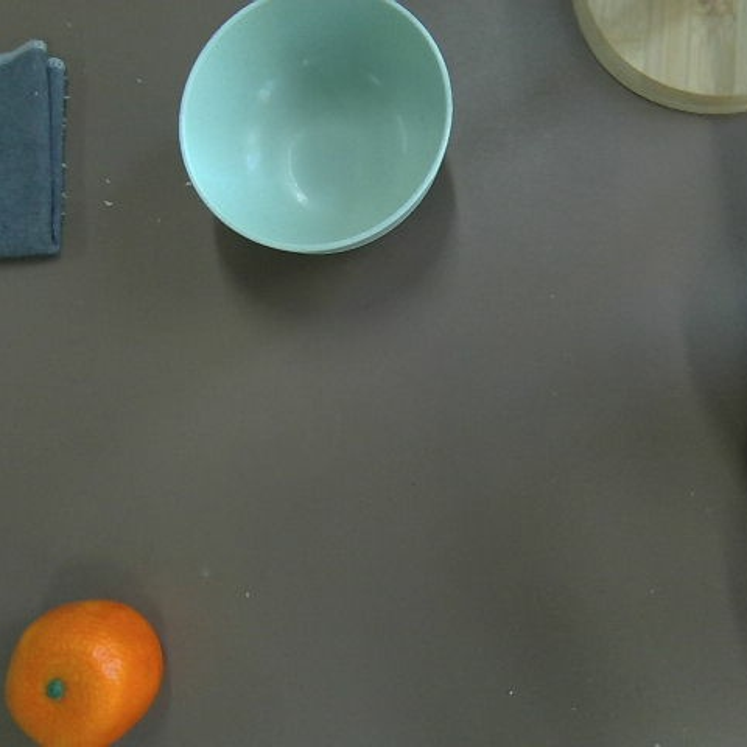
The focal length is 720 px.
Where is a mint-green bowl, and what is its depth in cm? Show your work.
Position in the image: (315, 115)
Edge pixels: (181, 126), (450, 126)
Size in the image = 450 - 181 = 269 px
Real size ≈ 13.2 cm
Distance from the camera = focal length * real size / size in the image = 720 * 13.2 / 269 = 35.3 cm
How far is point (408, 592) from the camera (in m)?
0.37
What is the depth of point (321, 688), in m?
0.38
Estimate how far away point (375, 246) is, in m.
0.39
